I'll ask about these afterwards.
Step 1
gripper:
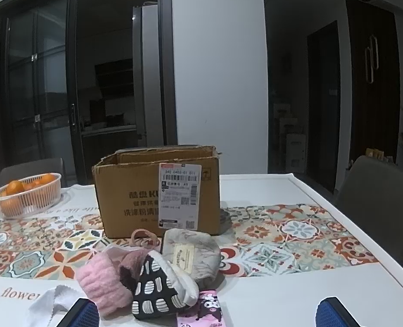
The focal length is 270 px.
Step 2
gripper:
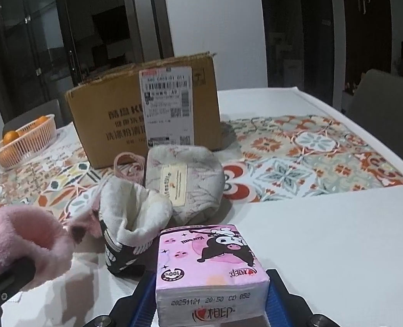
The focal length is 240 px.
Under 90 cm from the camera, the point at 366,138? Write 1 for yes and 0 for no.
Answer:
1
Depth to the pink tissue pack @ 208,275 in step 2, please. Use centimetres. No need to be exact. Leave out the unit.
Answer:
10
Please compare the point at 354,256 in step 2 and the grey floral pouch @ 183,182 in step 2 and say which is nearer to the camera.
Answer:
point at 354,256 in step 2
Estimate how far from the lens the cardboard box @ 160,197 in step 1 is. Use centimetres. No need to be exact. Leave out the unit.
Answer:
48
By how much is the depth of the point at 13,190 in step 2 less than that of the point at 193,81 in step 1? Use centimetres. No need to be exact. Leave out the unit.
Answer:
124
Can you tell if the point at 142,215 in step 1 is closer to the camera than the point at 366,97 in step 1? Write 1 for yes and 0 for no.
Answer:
1
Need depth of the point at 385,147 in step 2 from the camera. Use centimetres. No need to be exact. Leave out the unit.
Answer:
34
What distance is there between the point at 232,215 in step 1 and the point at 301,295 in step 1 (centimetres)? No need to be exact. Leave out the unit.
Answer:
30
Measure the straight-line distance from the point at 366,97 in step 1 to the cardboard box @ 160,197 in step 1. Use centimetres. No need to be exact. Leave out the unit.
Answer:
271
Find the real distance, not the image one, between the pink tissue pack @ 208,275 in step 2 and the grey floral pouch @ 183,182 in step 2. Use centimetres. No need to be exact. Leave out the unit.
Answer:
15
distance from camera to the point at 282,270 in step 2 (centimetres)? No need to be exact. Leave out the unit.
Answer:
18
